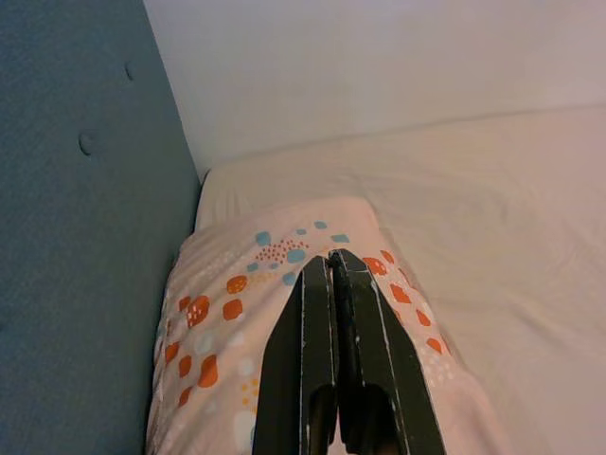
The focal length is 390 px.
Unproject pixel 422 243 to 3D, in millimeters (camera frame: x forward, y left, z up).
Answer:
(684, -208, -29)

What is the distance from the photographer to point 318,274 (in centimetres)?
9.3

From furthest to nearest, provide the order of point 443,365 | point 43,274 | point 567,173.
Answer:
1. point 567,173
2. point 443,365
3. point 43,274

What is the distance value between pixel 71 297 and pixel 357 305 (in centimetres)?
33.4

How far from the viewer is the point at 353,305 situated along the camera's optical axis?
0.08 m

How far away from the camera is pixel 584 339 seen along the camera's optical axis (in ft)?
1.68

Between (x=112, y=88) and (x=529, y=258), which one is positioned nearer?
(x=112, y=88)

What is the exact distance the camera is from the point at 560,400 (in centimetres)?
46.5

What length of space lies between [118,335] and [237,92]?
600 millimetres

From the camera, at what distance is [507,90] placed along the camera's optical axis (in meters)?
0.94

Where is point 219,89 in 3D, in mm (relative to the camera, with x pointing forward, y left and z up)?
(841, 186, 297)

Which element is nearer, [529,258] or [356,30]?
[529,258]

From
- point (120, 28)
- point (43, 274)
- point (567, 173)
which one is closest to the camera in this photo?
point (43, 274)

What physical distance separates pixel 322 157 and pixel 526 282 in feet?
1.63

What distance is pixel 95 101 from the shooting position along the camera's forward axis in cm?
42.8

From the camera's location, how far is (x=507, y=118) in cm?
97.1

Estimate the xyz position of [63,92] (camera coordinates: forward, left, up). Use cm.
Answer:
(36.5, 22.7, 12.6)

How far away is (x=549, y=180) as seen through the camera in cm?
79.3

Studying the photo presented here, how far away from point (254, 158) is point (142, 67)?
0.35 meters

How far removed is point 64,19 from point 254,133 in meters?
0.54

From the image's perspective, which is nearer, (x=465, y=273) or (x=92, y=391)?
(x=92, y=391)

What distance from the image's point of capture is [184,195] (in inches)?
30.52

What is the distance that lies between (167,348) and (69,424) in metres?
0.14
